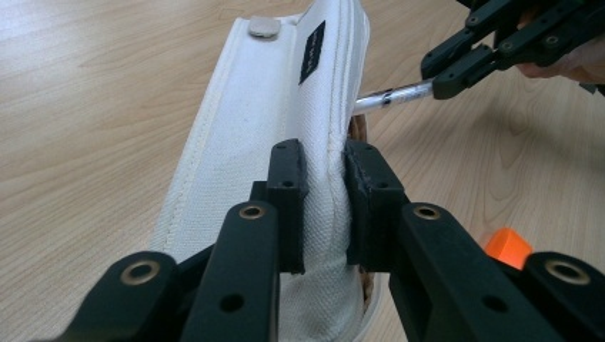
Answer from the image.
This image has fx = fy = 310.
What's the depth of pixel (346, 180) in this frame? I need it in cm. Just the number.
10.2
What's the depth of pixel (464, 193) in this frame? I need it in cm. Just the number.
24.0
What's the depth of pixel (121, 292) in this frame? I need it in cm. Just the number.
5.4
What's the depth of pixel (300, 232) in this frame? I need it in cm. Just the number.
8.5
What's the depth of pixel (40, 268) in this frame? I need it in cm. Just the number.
14.2
